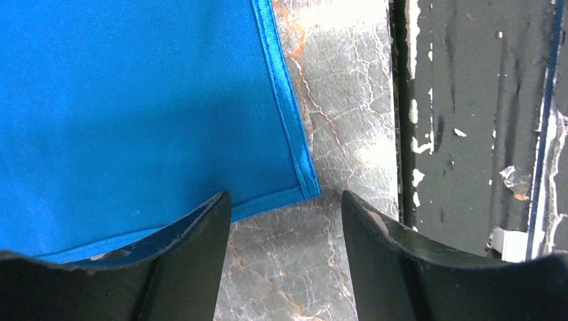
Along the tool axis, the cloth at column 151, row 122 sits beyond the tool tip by 26 millimeters.
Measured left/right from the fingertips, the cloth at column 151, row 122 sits 66 millimeters left.
